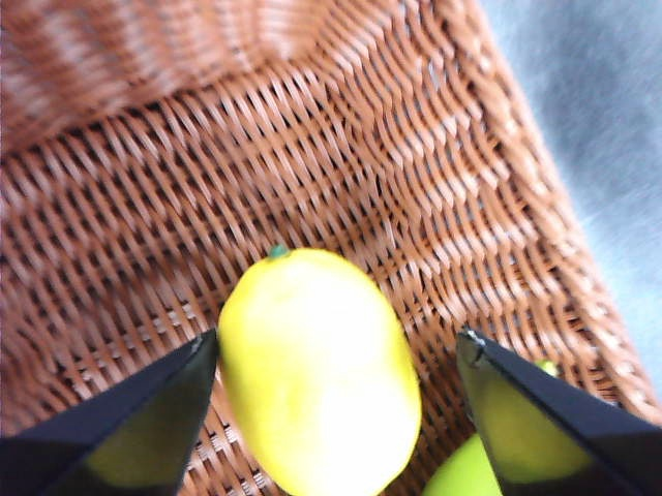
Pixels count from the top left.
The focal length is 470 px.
Judge whether pixel column 369, row 469 lies more than 0.25 m away from the camera. no
Distance of pixel column 414, row 199 from the lens (m)? A rough figure will do. 0.18 m
At what distance from the camera does pixel column 32, row 62 appear (m)? A rough figure will do. 0.14 m
Depth estimate for the small bright yellow oval lemon at column 316, row 373, please. In m, please. A rough figure will do. 0.12 m
whats closer to the camera the basket at column 311, row 135 or pixel column 498, row 83 pixel column 498, row 83
Estimate depth: pixel column 528, row 117. In m, please. A rough figure will do. 0.15 m
What's the distance between the basket at column 311, row 135 and the small bright yellow oval lemon at column 316, row 373 (m)? A rough figure will do. 0.10 m
Find which of pixel column 189, row 396 and pixel column 461, row 20 lies farther from the camera. pixel column 461, row 20
